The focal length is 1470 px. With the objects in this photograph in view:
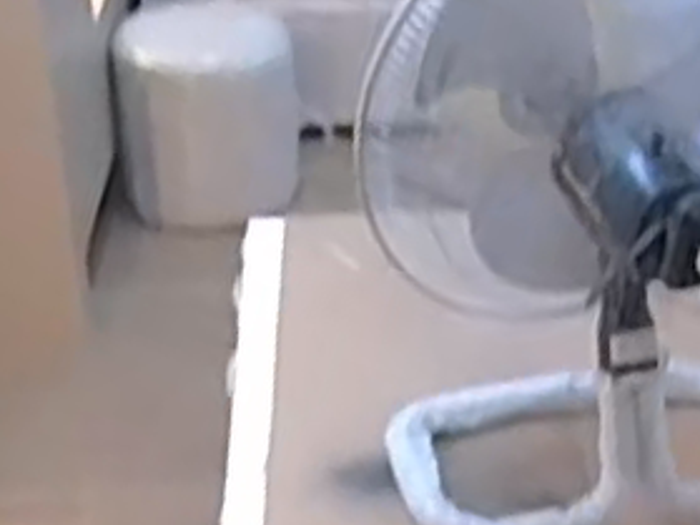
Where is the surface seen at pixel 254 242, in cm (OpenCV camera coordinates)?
(-12.4, -2.6, 195.7)

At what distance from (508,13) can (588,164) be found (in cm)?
15.2

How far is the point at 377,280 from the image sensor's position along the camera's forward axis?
187.9cm

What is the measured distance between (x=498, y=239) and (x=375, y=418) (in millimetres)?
244

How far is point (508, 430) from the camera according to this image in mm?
1502

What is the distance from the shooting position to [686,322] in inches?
65.79

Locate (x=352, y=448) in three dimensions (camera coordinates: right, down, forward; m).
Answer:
(0.003, 0.190, 1.500)

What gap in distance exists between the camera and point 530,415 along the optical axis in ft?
4.936

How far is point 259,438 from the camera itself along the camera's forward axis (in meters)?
1.559

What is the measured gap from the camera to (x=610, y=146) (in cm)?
124.1

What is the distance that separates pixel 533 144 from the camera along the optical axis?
1409 mm

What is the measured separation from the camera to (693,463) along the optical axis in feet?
4.864

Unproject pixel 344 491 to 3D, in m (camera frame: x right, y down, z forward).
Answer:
(-0.005, 0.223, 1.429)

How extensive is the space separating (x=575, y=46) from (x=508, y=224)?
18.7 cm

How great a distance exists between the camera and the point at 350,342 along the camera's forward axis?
67.15 inches

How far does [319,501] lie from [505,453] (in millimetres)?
208
